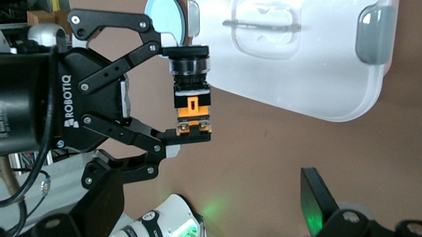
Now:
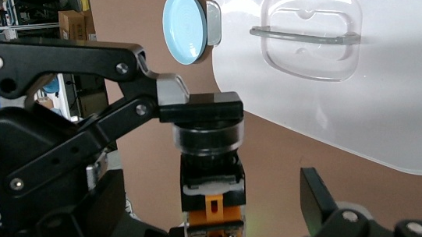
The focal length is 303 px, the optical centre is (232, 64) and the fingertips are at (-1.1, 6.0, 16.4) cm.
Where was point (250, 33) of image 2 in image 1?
[223, 25]
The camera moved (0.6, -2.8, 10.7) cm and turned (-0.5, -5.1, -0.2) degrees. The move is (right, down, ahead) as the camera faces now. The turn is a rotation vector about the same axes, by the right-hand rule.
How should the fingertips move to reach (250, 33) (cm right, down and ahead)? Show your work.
Match in image 1: (223, 25)
Lens distortion: small
With the camera's turn undone = (223, 25) rotated by (0.5, 5.1, 0.2) degrees = (250, 22)
Parallax in y = 22 − 33 = -11 px
Pixels from centre = 22 − 64 = -42 px
Depth = (focal length × move down − pixels from centre × move ahead) ÷ parallax = (303 × (-2.8) − (-42) × 10.7) ÷ (-11) = (-848.4 − (-449.4)) ÷ (-11) = -399 ÷ (-11) = 36.3 cm
Right of the camera = (x − centre x) × depth ÷ focal length = (250 − 232) × 36.3 ÷ 303 = 2.2 cm
Down from the camera = (y − centre y) × depth ÷ focal length = (33 − 64) × 36.3 ÷ 303 = -3.7 cm
From the fingertips = (right, down, depth) − fingertips = (2.2, -3.7, 36.3) − (-1.1, 6.0, 16.4) = (3.3, -9.7, 19.9) cm
Would closing now pinch that exact spot? no
